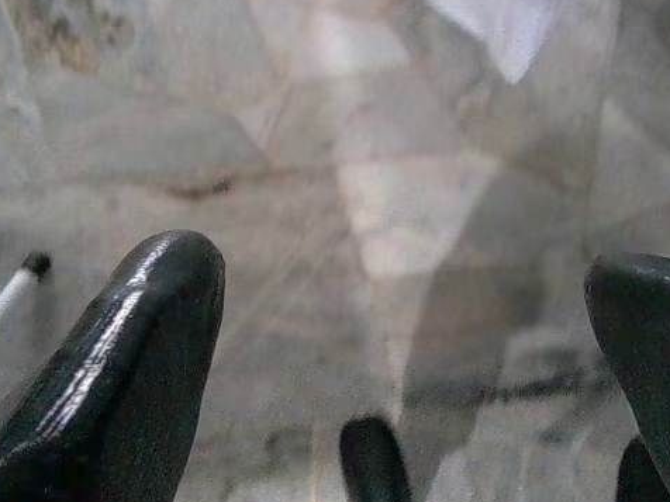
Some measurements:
[INFO] range to point (304,338): 69 centimetres.
[INFO] camera-to-point (190,17) distance: 77 centimetres.
[INFO] depth excess of point (590,65) over point (203,311): 65 centimetres.
[INFO] distance camera to point (34,267): 70 centimetres.
[INFO] point (431,335) distance to camera: 68 centimetres.
